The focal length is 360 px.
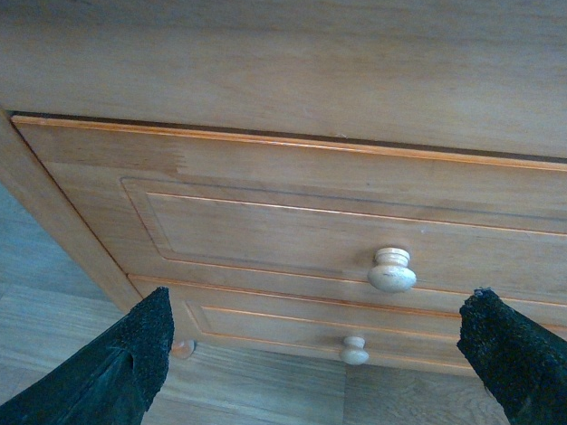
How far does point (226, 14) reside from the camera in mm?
110

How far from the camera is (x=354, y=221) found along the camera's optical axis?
17.9cm

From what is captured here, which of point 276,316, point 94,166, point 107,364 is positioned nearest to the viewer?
point 107,364

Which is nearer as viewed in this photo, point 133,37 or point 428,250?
point 133,37

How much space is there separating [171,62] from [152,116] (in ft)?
0.093

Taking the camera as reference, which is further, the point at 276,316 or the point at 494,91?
the point at 276,316

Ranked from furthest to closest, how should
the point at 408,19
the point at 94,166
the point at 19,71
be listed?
1. the point at 94,166
2. the point at 19,71
3. the point at 408,19

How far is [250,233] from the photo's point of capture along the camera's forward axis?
0.202m

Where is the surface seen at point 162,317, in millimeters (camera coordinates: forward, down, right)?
(91, 27, -31)

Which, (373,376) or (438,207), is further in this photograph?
(373,376)

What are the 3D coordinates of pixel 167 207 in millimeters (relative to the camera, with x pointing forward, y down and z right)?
(194, -3, -63)

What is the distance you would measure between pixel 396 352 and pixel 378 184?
22.6 cm

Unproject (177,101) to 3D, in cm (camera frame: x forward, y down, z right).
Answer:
(13.9, -4.3, -4.1)

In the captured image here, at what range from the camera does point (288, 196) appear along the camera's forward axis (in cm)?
17.2

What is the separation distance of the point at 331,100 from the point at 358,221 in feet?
0.230

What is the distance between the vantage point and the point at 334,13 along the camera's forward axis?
0.105m

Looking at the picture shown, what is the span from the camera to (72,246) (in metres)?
0.247

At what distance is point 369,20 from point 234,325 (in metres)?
0.283

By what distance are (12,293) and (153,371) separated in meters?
0.611

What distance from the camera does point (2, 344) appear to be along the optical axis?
502 mm

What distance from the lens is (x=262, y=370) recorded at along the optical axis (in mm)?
473

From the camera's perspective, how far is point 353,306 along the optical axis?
0.257 m
